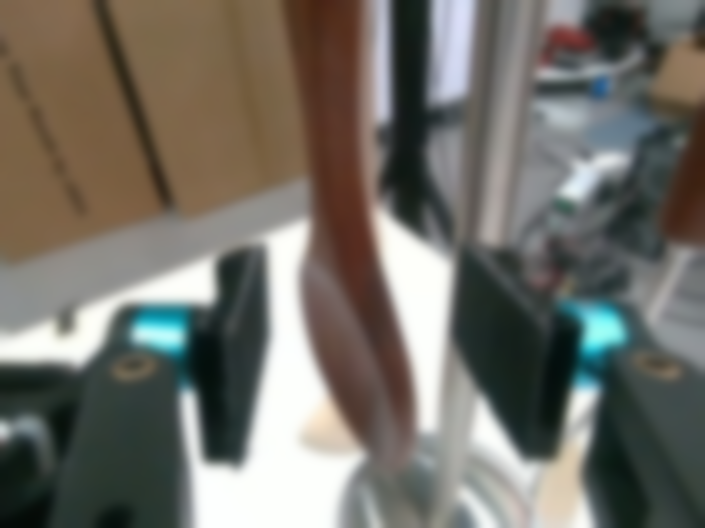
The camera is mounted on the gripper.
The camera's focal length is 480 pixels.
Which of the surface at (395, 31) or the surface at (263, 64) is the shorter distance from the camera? the surface at (395, 31)
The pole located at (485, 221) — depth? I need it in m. roughly 0.17 meters
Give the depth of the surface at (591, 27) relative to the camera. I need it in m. roughly 2.69 meters
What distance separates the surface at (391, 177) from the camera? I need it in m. roughly 1.51 meters
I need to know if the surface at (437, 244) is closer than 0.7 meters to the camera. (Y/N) N
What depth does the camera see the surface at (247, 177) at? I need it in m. roughly 1.95 meters
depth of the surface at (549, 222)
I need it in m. roughly 1.64 meters
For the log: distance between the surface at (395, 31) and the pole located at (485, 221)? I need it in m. roughly 1.26 meters
